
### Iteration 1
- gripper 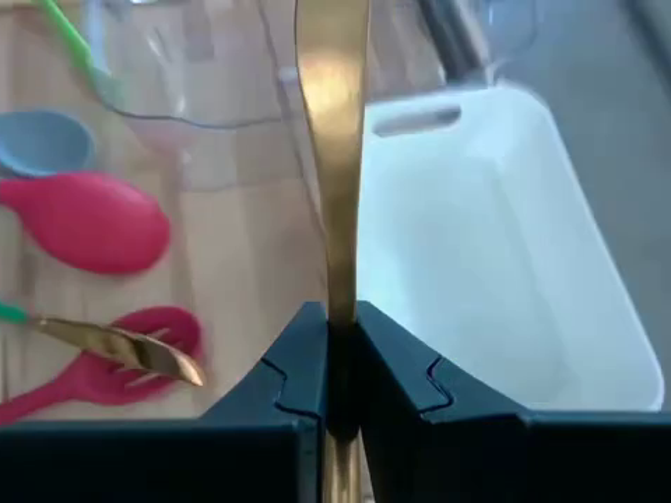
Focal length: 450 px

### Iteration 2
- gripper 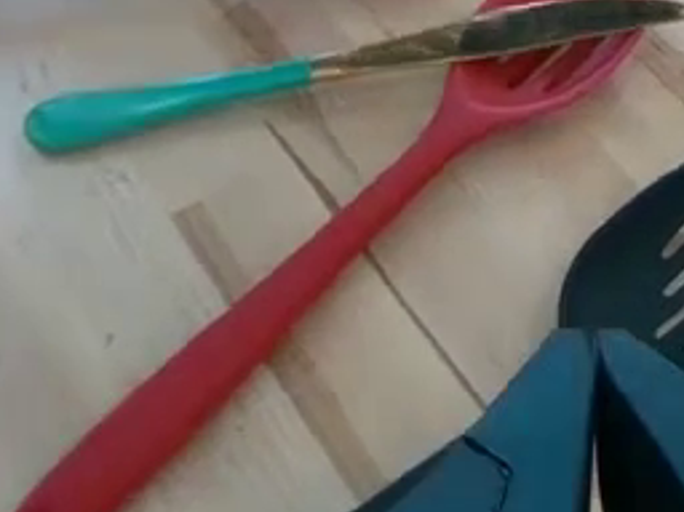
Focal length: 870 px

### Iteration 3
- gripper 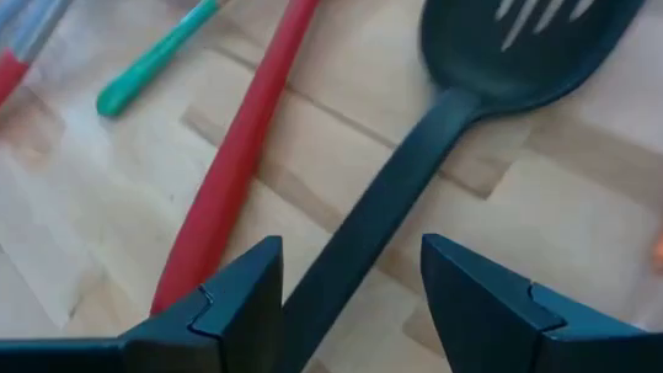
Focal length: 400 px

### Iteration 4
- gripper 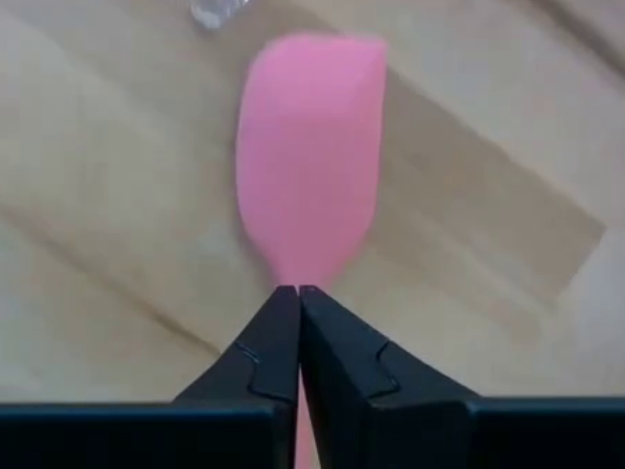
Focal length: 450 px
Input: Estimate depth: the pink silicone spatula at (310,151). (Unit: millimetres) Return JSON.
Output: {"result_mm": 125}
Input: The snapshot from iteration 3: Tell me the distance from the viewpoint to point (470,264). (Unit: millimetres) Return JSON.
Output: {"result_mm": 87}
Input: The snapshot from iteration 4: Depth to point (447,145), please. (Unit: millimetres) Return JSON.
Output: {"result_mm": 132}
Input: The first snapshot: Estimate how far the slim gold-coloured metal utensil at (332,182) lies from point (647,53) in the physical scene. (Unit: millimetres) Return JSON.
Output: {"result_mm": 1526}
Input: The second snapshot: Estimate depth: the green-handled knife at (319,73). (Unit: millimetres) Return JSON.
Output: {"result_mm": 305}
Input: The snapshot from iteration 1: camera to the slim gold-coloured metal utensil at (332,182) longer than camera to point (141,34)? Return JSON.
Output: {"result": false}
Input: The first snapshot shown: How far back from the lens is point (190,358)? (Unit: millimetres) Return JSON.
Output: {"result_mm": 274}
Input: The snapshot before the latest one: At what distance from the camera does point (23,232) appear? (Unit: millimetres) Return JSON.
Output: {"result_mm": 242}
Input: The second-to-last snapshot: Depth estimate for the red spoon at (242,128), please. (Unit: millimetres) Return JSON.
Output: {"result_mm": 182}
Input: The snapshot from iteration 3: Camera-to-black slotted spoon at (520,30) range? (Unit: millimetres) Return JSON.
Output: {"result_mm": 155}
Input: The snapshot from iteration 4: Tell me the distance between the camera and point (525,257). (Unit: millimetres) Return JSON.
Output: {"result_mm": 142}
